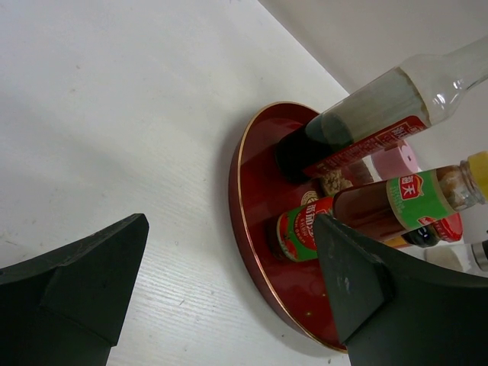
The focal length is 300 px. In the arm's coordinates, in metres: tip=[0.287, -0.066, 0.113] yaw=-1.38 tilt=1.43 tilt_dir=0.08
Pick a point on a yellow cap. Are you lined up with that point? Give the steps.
Yellow cap: pixel (478, 160)
Going straight down, the gripper lands at: (142, 262)
Offset right in the picture ≈ 0.130 m
Offset up in the picture ≈ 0.047 m
Picture right, in the arm's axes = (cos(yaw), sin(yaw)) = (cos(-1.38), sin(-1.38)) = (0.190, -0.982)
Picture up, in the arm's axes = (-sin(yaw), cos(yaw)) = (0.982, 0.190)
Move = offset right * picture right + offset up * picture up = 0.130 * (0.190, -0.982) + 0.047 * (0.982, 0.190) = (0.071, -0.119) m
Target = tip + move = (0.287, -0.066) + (0.071, -0.119) = (0.358, -0.185) m
Distance to move = sqrt(0.071^2 + (-0.119)^2) = 0.139 m
Lined up (within 0.02 m)? 0.139 >= 0.02, so no
